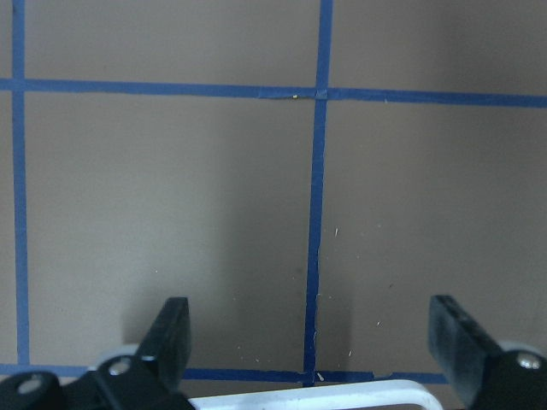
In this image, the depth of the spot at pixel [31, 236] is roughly 327 millimetres.
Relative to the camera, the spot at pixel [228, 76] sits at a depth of 320 millimetres.
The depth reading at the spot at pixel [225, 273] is 331 millimetres.
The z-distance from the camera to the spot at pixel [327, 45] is 319 millimetres.
